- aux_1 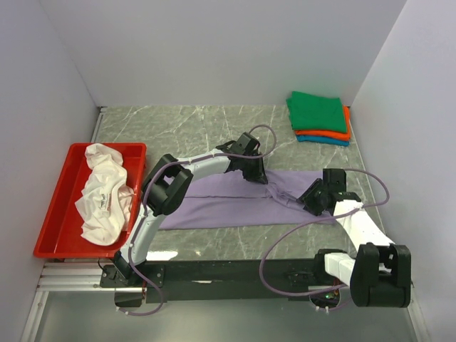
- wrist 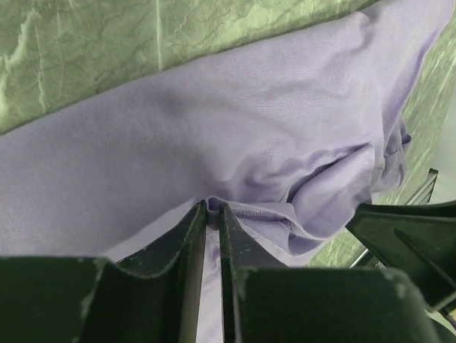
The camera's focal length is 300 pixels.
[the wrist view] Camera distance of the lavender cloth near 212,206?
17.6 cm.
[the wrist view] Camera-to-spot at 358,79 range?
20.4 cm.
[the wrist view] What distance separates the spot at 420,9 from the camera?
22.0 cm.
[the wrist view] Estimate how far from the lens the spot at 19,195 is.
11.2 cm.
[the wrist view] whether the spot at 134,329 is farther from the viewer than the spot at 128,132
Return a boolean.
False
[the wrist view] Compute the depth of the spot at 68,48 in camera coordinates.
10.1 cm.
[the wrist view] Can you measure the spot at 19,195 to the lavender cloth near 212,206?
9.7 cm.
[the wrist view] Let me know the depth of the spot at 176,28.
12.3 cm.
